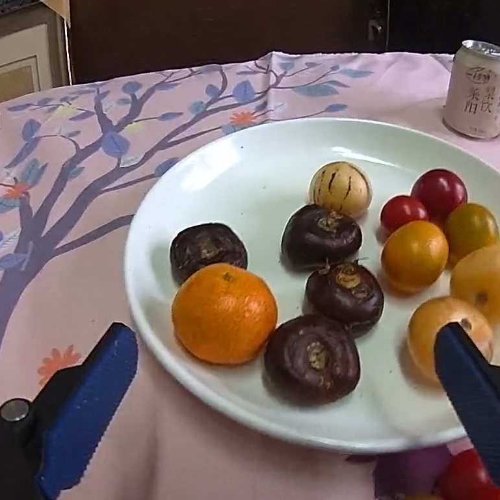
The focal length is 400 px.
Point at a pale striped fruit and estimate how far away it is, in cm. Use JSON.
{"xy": [339, 188], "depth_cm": 24.2}
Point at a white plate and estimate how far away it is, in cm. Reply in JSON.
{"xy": [226, 157], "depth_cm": 28.3}
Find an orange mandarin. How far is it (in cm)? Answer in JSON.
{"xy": [224, 313], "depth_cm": 16.1}
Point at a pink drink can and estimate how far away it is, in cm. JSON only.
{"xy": [477, 88], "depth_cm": 33.6}
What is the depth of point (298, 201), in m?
0.28
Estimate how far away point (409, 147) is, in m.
0.30
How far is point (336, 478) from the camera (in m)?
0.14
